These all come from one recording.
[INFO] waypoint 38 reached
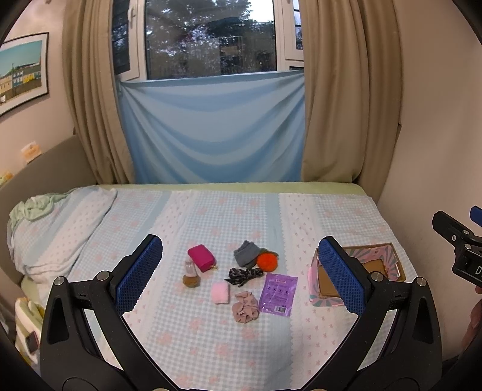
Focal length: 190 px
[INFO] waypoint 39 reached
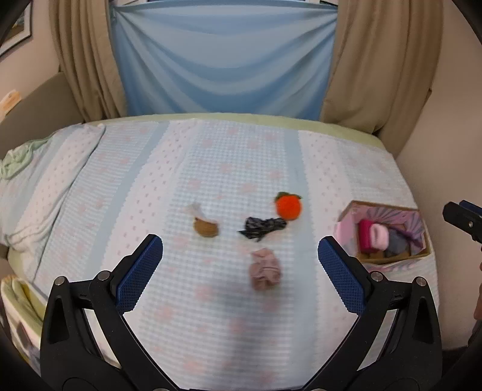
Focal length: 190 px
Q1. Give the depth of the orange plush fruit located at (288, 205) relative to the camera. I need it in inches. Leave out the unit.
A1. 19.1

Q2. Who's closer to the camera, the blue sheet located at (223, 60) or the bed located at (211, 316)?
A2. bed

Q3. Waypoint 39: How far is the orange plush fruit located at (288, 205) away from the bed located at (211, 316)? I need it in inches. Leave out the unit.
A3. 13.5

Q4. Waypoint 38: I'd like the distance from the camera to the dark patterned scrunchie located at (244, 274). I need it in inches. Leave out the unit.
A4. 21.6

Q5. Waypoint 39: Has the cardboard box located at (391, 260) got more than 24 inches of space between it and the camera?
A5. No.

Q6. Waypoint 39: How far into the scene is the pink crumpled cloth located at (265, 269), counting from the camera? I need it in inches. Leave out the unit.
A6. 15.6

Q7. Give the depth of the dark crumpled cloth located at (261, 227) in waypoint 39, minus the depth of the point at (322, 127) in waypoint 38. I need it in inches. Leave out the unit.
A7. -14.0

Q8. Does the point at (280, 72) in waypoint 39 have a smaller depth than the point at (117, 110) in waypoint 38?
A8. Yes.

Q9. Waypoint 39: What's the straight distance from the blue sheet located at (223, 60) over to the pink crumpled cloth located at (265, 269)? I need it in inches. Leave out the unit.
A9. 36.0

